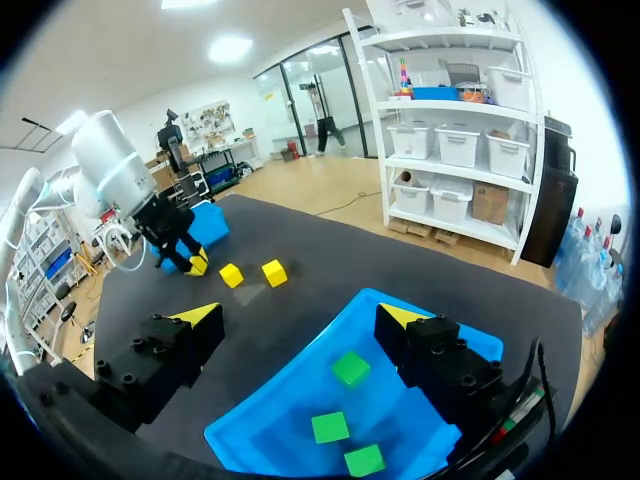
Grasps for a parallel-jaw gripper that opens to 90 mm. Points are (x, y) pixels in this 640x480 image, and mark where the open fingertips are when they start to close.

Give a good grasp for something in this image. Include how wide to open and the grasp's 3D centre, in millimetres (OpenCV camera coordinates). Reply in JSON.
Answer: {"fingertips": [[222, 286], [243, 271]], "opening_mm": 53, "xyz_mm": [-144, 89, 388]}

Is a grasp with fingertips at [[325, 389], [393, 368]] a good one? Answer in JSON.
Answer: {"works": false, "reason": "blocked"}

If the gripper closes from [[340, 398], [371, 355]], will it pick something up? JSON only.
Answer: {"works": true}

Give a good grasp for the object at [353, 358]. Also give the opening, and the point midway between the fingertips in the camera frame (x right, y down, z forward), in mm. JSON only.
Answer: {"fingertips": [[338, 396], [369, 355]], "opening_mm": 62, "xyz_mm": [53, 158, 191]}

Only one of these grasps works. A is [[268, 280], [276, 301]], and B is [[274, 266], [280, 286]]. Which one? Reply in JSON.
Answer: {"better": "B", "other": "finger_hits_object"}

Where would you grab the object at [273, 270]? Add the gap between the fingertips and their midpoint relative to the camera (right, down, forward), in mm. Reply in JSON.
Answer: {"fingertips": [[263, 282], [289, 270]], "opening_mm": 52, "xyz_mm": [-54, 77, 367]}

